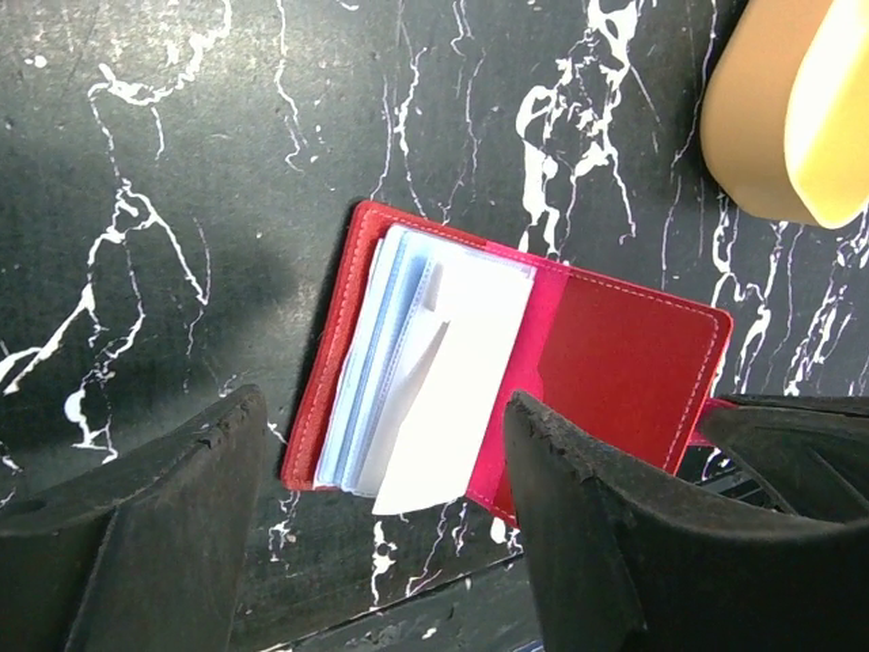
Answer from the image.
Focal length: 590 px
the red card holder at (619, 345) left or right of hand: right
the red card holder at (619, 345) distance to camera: 20.8 cm
